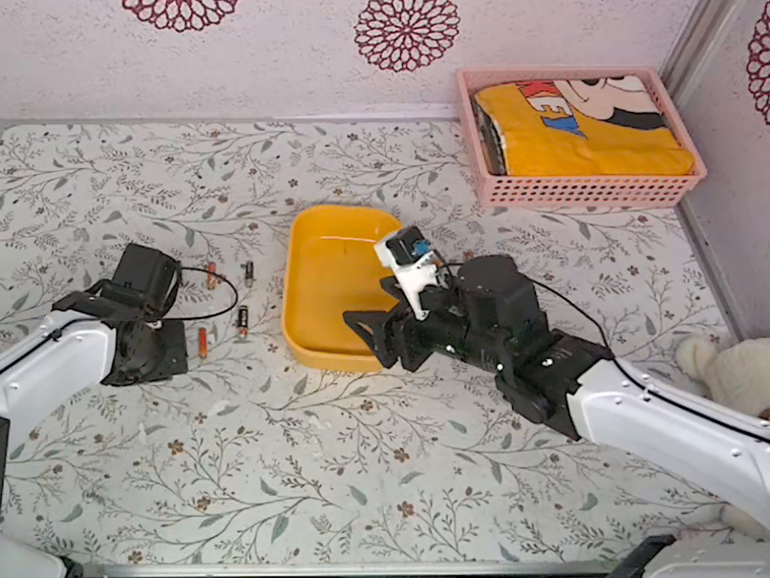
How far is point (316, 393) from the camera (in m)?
0.934
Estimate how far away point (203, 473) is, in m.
0.862
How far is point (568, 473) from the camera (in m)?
0.863
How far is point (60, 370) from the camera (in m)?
0.568
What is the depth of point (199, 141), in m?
1.221
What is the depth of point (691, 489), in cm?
85.0
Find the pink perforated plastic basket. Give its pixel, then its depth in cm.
(541, 138), 108.7 cm
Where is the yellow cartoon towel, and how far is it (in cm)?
(585, 126), 113.5 cm
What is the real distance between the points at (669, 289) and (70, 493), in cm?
86.3
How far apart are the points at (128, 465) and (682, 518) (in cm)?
66.0
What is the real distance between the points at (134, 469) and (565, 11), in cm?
92.6
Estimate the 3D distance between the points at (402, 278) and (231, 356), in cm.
32.7
